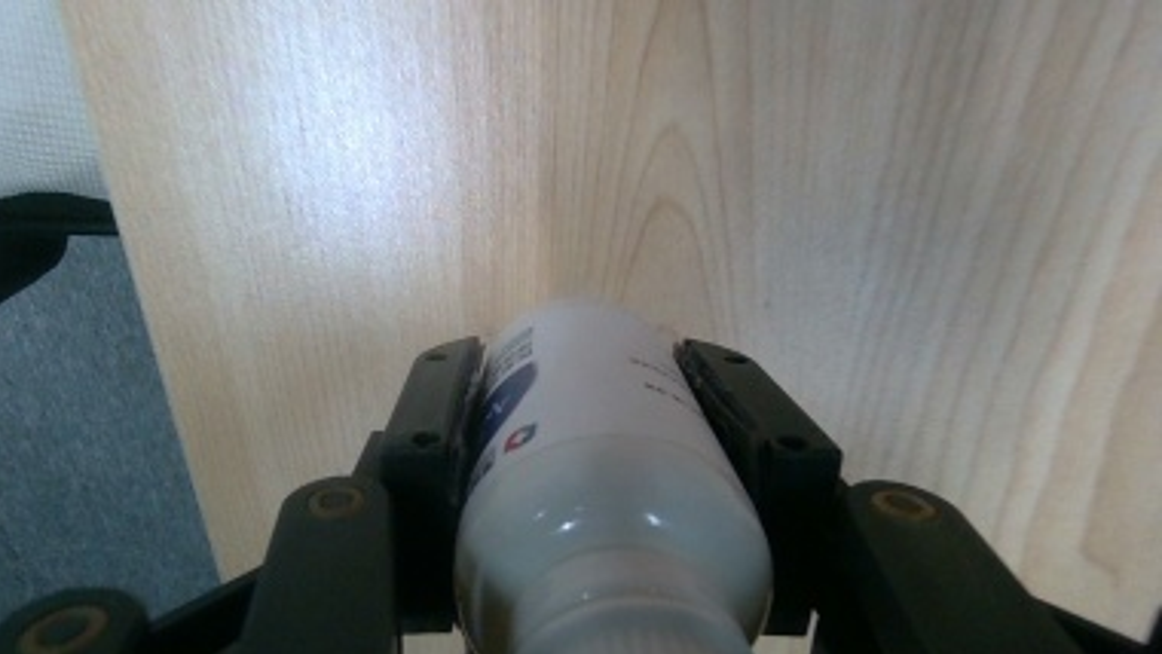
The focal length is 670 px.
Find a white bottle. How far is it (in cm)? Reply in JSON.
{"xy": [616, 554], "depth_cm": 6.3}
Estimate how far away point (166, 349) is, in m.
0.166
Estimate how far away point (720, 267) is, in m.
0.151
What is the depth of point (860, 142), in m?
0.138
